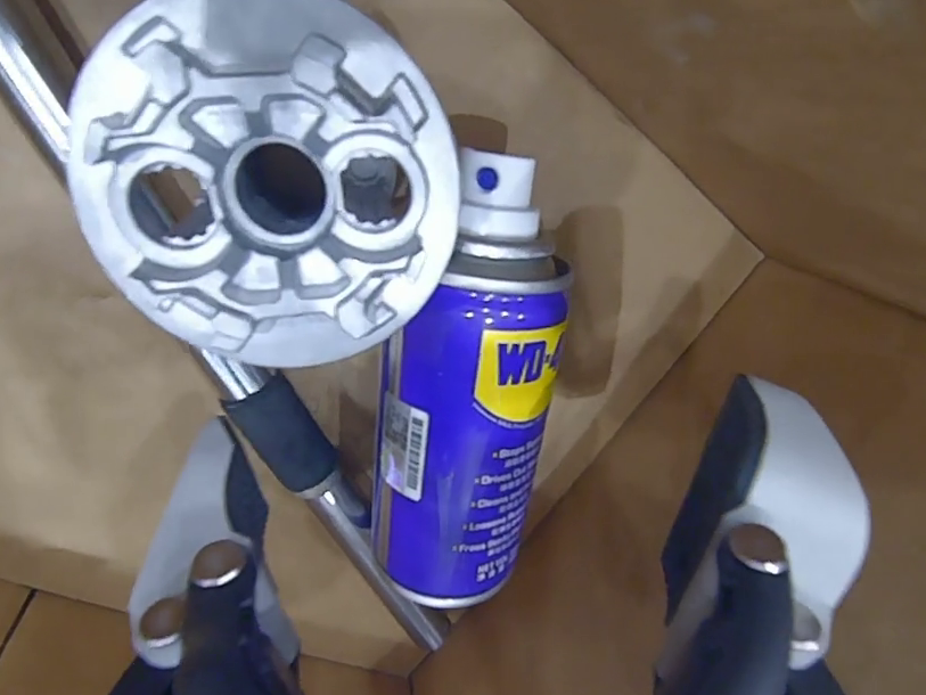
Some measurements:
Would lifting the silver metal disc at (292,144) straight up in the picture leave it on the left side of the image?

yes

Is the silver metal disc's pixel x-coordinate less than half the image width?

yes

